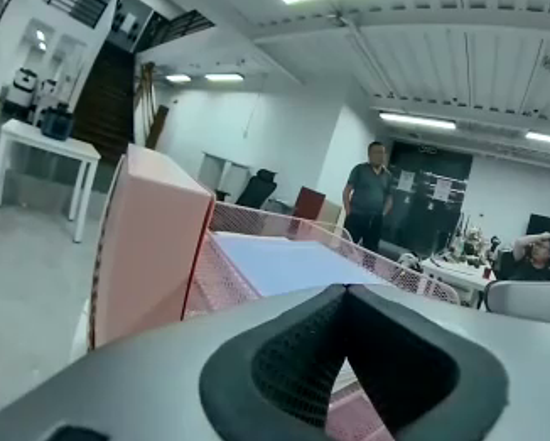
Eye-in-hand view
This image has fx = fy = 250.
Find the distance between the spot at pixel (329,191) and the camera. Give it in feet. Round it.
The range from the camera to the spot at pixel (329,191) is 12 ft.
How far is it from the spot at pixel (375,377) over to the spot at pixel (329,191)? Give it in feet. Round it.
A straight line from the spot at pixel (375,377) to the spot at pixel (329,191) would be 12 ft long.
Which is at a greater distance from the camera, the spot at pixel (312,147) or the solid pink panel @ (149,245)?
For the spot at pixel (312,147) versus the solid pink panel @ (149,245), the deeper object is the spot at pixel (312,147).
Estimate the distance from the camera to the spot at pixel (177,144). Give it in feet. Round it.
The distance from the camera to the spot at pixel (177,144) is 18 ft.
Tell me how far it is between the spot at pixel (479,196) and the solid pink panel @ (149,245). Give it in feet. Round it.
Between the spot at pixel (479,196) and the solid pink panel @ (149,245), the distance is 17 ft.
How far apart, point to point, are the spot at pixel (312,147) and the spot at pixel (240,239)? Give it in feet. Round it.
The spot at pixel (240,239) lies at a distance from the spot at pixel (312,147) of about 11 ft.
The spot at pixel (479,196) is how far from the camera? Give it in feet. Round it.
The depth of the spot at pixel (479,196) is 12 ft.
